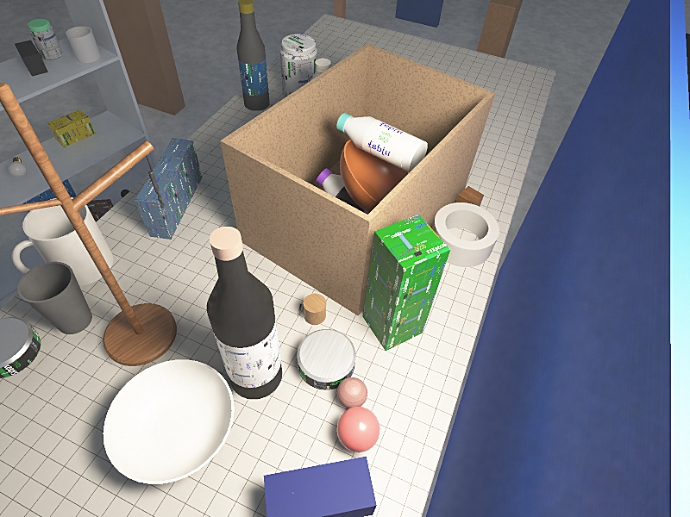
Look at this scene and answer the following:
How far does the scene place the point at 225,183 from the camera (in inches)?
37.36

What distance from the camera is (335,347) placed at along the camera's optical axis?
2.257 feet

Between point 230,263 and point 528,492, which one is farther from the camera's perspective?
point 528,492

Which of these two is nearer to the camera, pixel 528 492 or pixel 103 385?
pixel 528 492

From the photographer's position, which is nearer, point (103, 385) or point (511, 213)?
point (103, 385)

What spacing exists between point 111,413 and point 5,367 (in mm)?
184

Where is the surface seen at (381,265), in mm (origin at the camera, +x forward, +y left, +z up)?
(624, -48, -10)

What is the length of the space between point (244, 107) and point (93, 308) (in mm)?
590

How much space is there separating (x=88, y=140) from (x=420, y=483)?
1.786m

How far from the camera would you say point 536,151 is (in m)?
2.440

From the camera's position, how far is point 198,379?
660 millimetres

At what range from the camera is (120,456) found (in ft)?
1.916

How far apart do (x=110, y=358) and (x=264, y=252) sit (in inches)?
11.28

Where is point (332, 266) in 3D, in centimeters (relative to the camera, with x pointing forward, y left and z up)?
(71.6, 1.9, -1.2)

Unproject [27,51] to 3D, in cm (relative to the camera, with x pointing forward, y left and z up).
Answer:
(149.5, 100.1, 65.3)

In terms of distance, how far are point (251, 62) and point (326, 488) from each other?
2.786ft

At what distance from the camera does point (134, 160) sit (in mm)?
541

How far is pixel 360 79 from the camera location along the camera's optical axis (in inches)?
35.95

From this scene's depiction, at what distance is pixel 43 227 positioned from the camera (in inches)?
29.69

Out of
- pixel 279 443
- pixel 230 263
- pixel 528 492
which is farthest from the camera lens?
pixel 279 443

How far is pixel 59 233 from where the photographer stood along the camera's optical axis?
0.786m

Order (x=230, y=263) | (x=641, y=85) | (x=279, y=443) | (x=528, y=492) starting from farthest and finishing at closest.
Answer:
1. (x=641, y=85)
2. (x=279, y=443)
3. (x=528, y=492)
4. (x=230, y=263)

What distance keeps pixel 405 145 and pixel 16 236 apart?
1866 millimetres
